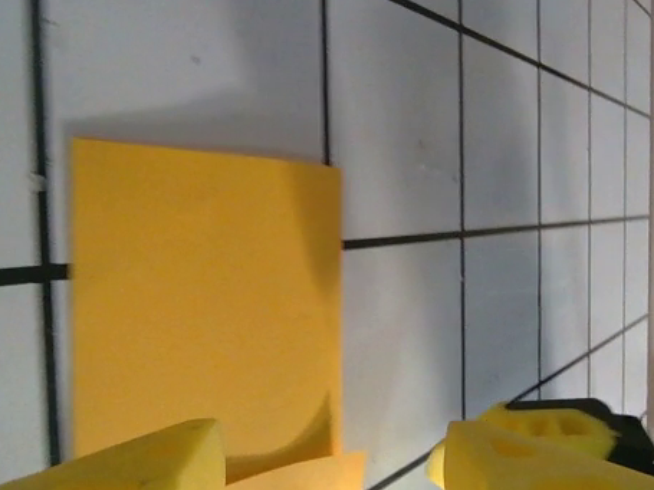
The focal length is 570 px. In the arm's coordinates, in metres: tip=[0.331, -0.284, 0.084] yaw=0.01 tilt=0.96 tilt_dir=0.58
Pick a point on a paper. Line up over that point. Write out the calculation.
Paper: at (204, 303)
Spot straight below the gripper: (102, 376)
Error right in the picture ≈ 0.031 m
Error up in the picture ≈ 0.016 m
Picture right, in the arm's axes = (cos(yaw), sin(yaw)) = (cos(0.01), sin(0.01)) = (1.000, 0.010)
Picture up, in the arm's axes = (-sin(yaw), cos(yaw)) = (-0.010, 1.000)
Move = error right × picture right + error up × picture up = 0.031 × (1.000, 0.010) + 0.016 × (-0.010, 1.000) = (0.031, 0.016) m
Goal = tip + move = (0.331, -0.284) + (0.031, 0.016) = (0.362, -0.268) m
Length of the move = √(0.031² + 0.016²) = 0.035 m
Lined up before moving (within 0.02 m)? 0.035 ≥ 0.02, so no
